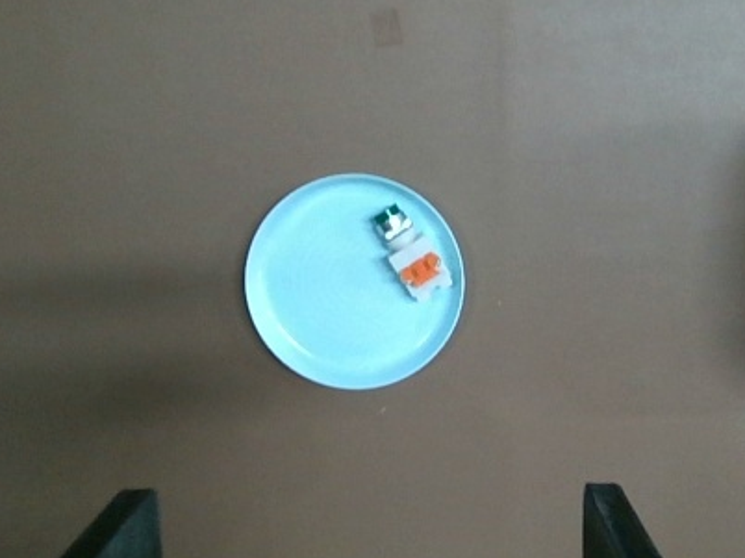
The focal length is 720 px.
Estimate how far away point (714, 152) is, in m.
0.612
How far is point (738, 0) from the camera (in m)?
0.596
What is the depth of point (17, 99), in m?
0.595
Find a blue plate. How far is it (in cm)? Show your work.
Position in the image: (334, 314)
Edge pixels: (245, 281), (464, 281)
Apparent size = 464 - 245 = 219 px
Actual size ~ 18.5 cm
Distance = focal length * actual size / apparent size = 720 * 18.5 / 219 = 60.8 cm
